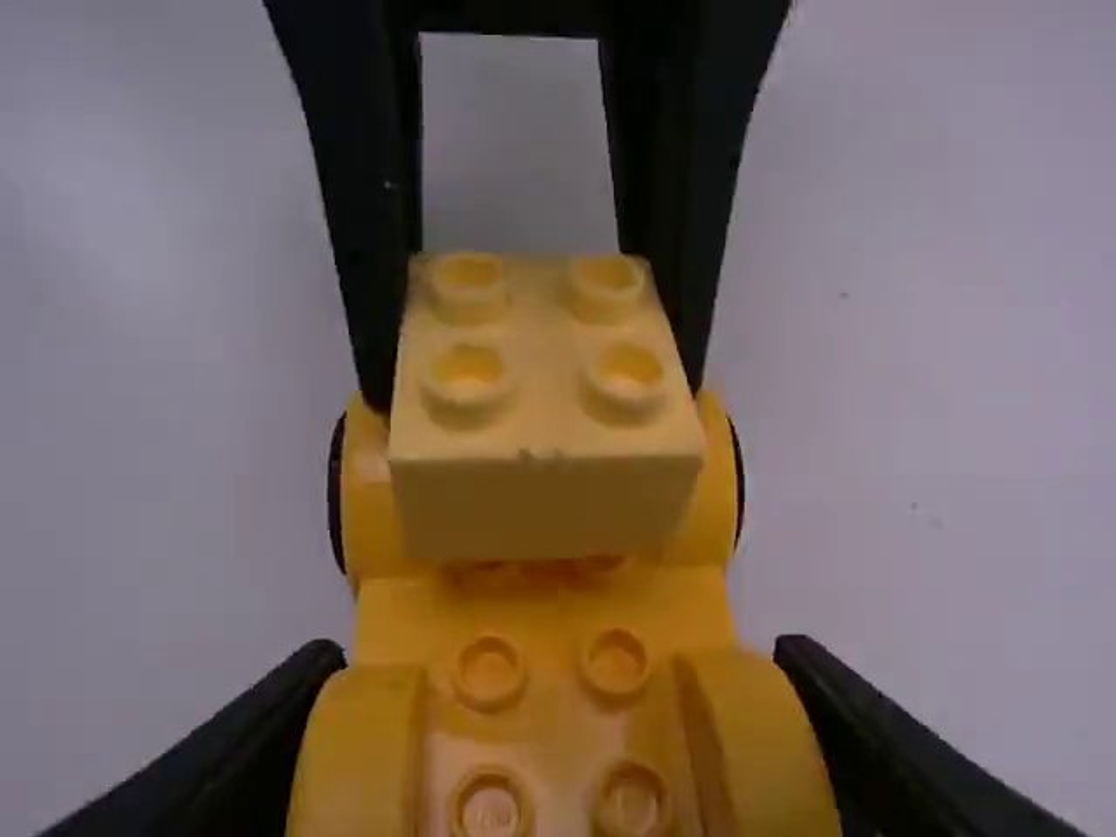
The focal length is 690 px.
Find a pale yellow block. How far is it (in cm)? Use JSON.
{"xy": [544, 497], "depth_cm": 7.2}
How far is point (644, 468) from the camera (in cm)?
7.0
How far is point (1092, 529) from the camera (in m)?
0.132
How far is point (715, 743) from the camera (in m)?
0.069
